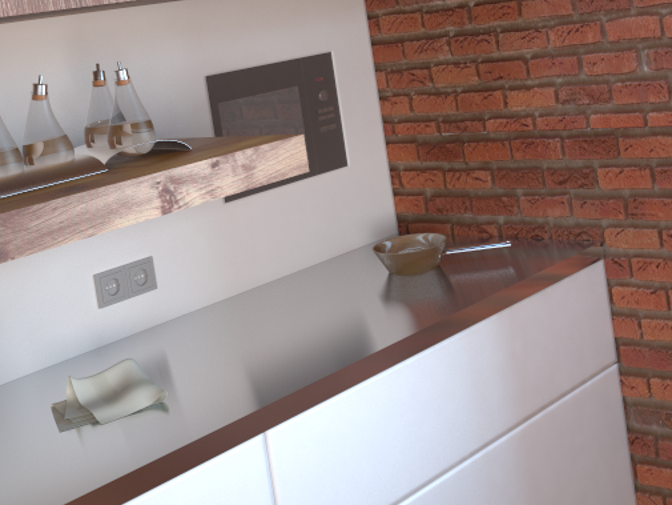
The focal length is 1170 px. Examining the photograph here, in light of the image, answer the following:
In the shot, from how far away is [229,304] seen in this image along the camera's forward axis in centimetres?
303

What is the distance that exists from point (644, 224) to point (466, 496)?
81 centimetres

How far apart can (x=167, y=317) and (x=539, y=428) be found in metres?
0.94

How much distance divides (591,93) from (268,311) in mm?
969

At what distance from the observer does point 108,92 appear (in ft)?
7.95

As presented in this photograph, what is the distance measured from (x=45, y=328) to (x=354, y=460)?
79 cm

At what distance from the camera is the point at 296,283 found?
3.13m

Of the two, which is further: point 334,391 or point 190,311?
point 190,311

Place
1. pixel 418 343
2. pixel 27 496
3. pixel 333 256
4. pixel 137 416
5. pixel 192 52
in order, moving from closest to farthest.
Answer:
pixel 27 496 → pixel 137 416 → pixel 418 343 → pixel 192 52 → pixel 333 256

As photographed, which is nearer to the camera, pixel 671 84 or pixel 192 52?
pixel 671 84

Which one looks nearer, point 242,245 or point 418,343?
point 418,343

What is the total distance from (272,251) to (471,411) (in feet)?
2.57

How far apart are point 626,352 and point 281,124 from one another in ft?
3.58

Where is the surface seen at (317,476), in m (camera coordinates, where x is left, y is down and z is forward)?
(0.03, 0.42, 2.36)

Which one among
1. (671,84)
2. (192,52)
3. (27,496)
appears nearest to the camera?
(27,496)

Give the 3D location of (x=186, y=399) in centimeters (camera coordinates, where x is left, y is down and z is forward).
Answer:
(28, 27, 237)

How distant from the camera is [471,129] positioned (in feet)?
10.6

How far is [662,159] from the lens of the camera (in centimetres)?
285

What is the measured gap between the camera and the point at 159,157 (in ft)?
7.66

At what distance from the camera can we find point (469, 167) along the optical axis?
3292mm

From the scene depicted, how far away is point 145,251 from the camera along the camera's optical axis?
2912 millimetres

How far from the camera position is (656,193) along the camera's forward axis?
2.88 metres

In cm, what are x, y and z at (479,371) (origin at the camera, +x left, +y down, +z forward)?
(-32, 26, 269)
